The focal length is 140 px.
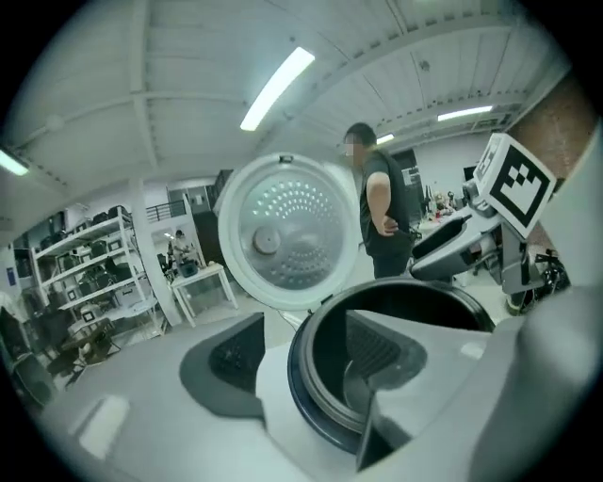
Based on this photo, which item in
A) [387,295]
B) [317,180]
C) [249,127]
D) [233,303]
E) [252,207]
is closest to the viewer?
[387,295]

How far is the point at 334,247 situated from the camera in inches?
10.87

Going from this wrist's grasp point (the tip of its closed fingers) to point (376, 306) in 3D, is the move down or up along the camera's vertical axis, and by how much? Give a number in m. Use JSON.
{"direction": "down", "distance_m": 0.025}

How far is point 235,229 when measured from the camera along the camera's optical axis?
17.9 centimetres

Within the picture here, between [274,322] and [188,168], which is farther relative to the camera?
[188,168]

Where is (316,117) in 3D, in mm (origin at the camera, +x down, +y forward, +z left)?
(-2140, 1946, -240)

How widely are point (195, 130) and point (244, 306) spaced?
9.453ft

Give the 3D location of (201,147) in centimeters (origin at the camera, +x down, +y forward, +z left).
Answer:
(-170.4, 193.3, 179.8)

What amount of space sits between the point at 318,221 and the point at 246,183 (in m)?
0.141

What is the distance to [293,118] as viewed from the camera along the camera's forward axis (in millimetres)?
1588

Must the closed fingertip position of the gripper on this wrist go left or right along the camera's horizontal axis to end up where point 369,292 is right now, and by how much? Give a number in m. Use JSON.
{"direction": "right", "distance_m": 0.072}

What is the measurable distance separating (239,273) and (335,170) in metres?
3.831

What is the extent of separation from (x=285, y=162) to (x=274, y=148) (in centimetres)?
312.7

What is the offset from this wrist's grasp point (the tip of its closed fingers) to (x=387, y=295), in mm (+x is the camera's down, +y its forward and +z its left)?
(10, 41, -96)

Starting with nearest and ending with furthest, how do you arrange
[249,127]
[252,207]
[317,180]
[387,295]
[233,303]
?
[387,295] < [252,207] < [317,180] < [249,127] < [233,303]

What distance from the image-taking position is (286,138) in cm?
243.3

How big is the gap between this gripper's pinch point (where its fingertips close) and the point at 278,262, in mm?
117

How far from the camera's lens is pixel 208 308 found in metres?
2.233

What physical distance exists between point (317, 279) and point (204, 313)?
2721 millimetres

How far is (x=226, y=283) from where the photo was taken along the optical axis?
6.573 ft

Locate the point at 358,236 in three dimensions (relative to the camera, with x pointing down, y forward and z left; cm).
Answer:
(-1.2, 29.3, -12.1)

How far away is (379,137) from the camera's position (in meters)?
2.483

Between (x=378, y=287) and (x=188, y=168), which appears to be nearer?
(x=378, y=287)

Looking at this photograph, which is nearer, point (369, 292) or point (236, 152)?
point (369, 292)

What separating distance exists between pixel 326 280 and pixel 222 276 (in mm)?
2155

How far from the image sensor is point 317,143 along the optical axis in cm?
286.3

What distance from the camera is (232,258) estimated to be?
0.563ft
